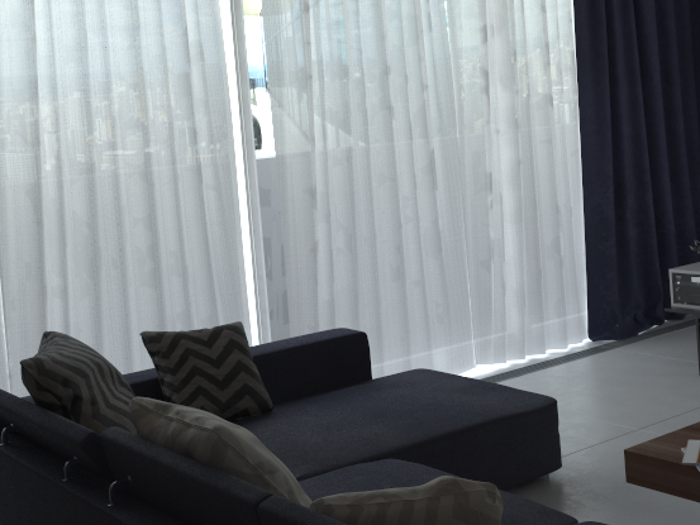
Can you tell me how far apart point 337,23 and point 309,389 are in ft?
5.80

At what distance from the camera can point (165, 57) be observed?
476 centimetres

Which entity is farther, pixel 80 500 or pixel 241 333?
pixel 241 333

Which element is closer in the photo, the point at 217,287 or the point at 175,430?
the point at 175,430

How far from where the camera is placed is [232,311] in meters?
5.07

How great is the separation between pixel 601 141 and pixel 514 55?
0.83 meters

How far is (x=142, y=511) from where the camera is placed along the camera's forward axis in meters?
2.92

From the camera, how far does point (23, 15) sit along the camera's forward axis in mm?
4354

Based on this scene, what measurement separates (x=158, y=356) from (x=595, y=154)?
319 centimetres

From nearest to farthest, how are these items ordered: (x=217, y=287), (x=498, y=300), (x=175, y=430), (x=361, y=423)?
1. (x=175, y=430)
2. (x=361, y=423)
3. (x=217, y=287)
4. (x=498, y=300)

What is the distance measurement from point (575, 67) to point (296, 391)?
2740mm

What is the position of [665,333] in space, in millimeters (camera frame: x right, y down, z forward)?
(1804, 401, 6464)

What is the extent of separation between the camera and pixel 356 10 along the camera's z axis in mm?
5286

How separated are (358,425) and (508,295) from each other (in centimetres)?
228

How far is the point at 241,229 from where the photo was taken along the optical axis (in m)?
5.06

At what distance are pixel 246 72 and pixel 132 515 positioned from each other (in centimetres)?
267

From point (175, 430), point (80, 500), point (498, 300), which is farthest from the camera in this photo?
point (498, 300)

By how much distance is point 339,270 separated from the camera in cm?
537

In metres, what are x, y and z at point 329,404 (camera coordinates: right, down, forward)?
(-0.08, 0.53, 4.26)

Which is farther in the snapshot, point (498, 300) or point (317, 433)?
point (498, 300)

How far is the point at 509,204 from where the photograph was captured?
19.7ft

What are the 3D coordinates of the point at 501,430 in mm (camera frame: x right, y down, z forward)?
(536, 589, 4016)

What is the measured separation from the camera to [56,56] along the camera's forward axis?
451 centimetres
